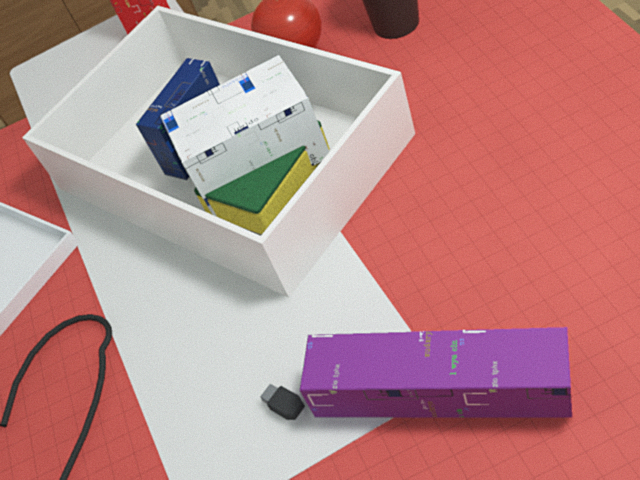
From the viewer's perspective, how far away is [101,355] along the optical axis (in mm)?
716

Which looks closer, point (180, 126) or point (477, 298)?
point (477, 298)

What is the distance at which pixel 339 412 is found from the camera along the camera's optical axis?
624 millimetres

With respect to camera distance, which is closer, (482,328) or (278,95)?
(482,328)

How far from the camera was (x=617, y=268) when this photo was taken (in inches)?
25.60

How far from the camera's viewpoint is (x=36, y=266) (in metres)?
0.803

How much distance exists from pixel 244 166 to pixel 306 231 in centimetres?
9.4

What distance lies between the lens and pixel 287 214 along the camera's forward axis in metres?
0.668

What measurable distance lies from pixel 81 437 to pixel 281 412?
0.539ft

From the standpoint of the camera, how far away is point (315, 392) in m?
0.603

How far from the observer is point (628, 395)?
0.588 meters

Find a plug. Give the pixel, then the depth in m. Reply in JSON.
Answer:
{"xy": [282, 402], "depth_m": 0.638}

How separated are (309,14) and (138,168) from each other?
0.229 meters

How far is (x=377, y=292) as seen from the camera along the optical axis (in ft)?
2.268

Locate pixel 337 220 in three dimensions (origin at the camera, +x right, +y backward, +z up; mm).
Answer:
(15, -730, 17)

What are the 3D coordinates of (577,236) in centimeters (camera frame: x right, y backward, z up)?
(20.3, -67.7, 0.3)

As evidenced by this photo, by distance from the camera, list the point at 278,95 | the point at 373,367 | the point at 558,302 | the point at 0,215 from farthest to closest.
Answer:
1. the point at 0,215
2. the point at 278,95
3. the point at 558,302
4. the point at 373,367

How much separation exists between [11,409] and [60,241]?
163 mm
